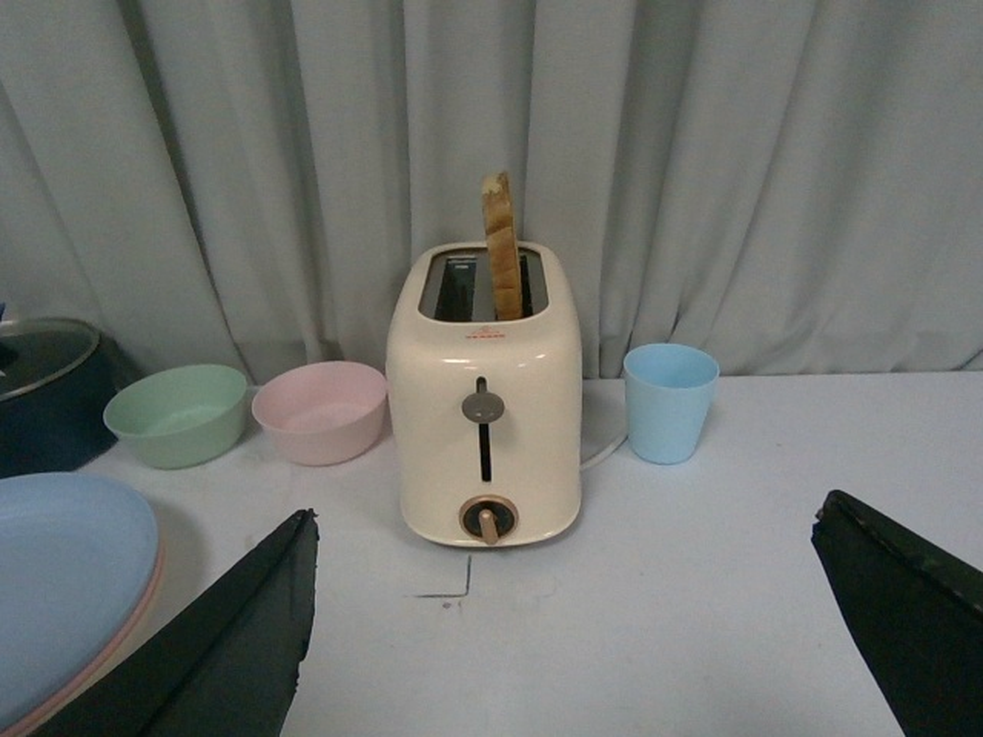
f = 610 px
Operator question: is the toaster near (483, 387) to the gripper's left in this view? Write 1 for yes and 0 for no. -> 1
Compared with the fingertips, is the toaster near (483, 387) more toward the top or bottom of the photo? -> Top.
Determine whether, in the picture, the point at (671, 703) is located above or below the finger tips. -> Below.
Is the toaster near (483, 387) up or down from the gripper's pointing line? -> Down.
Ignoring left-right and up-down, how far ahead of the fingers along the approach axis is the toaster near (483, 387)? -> Roughly 23.4 cm.
